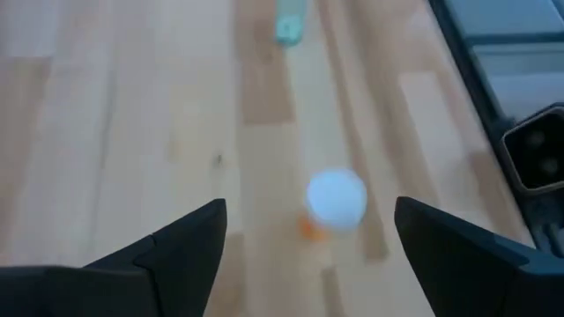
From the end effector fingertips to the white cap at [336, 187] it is 0.019 meters.
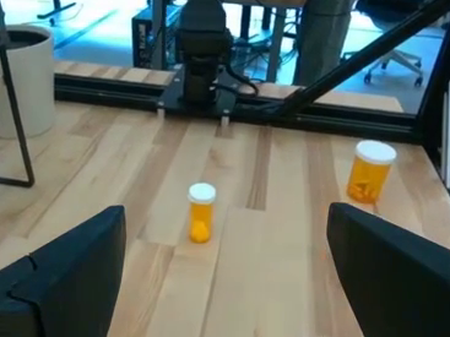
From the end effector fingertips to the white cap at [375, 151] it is 0.414 meters.
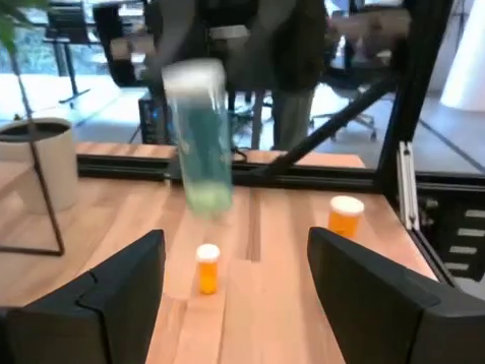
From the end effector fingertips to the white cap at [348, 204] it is 0.412 meters.
